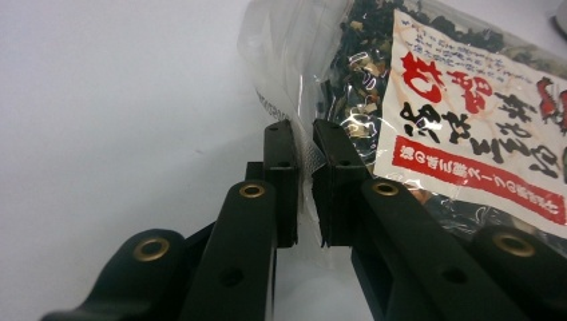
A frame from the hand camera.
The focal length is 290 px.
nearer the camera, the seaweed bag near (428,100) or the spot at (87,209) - The spot at (87,209).
